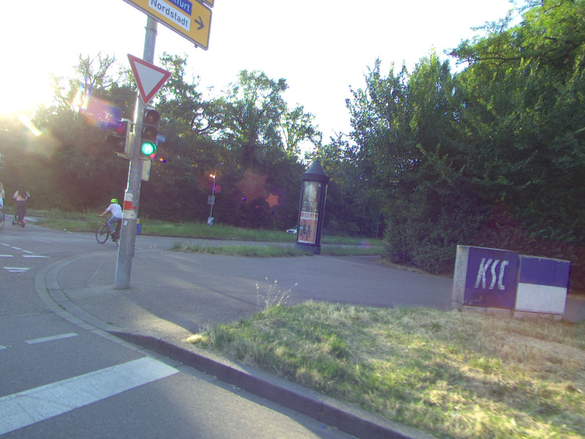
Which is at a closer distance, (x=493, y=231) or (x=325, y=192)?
(x=493, y=231)

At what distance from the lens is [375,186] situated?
57.1ft

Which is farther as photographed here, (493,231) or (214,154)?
(214,154)

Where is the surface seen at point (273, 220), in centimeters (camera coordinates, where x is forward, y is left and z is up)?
(5802, 303, -16)

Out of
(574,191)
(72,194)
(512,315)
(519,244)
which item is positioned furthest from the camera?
(72,194)

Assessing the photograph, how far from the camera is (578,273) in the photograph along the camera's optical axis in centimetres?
1265

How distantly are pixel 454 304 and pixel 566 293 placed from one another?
2.21 metres

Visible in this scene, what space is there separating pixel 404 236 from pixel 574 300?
23.2ft

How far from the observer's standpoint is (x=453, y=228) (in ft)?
48.1

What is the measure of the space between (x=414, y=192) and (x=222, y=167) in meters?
36.1

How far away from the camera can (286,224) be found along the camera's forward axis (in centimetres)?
6307

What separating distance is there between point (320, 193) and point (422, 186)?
22.4 ft

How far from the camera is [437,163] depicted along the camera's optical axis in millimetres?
13739

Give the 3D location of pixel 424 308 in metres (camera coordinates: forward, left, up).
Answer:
(6.75, -2.51, -1.62)

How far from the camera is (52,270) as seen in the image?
7.90m

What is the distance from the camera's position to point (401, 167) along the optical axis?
18371mm

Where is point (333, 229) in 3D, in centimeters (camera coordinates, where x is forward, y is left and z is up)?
(7963, -908, -227)

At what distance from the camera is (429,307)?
7.78m

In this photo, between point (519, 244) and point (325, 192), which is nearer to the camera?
point (519, 244)

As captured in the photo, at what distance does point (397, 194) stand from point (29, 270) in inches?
541

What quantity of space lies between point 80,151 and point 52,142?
840 centimetres

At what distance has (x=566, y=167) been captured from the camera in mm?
11090

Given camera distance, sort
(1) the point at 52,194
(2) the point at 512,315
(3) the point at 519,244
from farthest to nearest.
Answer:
1. (1) the point at 52,194
2. (3) the point at 519,244
3. (2) the point at 512,315
